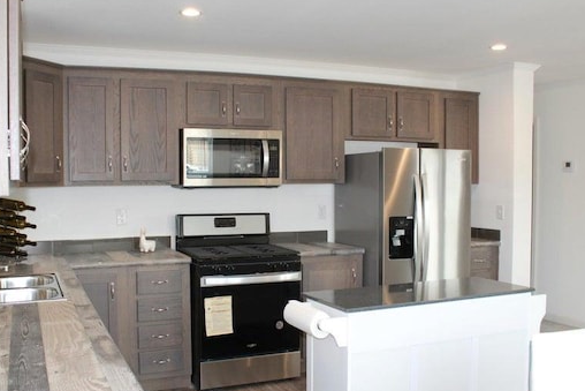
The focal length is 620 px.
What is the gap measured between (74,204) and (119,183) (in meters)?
0.42

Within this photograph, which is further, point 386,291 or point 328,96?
point 328,96

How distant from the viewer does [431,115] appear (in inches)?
207

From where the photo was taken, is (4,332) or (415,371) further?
(415,371)

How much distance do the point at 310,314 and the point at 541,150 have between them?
4558 millimetres

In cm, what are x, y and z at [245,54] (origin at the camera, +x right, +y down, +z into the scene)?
(-35, -106, 471)

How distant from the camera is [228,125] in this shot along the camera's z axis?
14.9 ft

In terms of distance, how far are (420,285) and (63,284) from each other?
71.5 inches

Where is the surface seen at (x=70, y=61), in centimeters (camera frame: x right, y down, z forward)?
(-157, -95, 439)

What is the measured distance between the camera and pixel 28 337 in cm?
204

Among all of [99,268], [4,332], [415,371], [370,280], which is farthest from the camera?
[370,280]

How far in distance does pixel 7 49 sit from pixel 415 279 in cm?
375

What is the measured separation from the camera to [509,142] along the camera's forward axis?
5223mm

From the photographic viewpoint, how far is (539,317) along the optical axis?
10.4 ft

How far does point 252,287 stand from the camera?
13.9 ft

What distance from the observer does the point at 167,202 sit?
4.69 meters

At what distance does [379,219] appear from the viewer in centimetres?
460

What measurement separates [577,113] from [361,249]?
279 cm

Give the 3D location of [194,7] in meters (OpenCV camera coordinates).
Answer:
(-0.55, -1.05, 3.49)

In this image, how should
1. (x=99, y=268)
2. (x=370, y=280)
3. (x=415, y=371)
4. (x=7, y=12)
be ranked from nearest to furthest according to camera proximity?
(x=7, y=12) → (x=415, y=371) → (x=99, y=268) → (x=370, y=280)

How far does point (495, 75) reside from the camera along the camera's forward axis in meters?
5.32

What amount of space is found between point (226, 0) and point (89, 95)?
1.35 meters

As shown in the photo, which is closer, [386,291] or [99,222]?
[386,291]
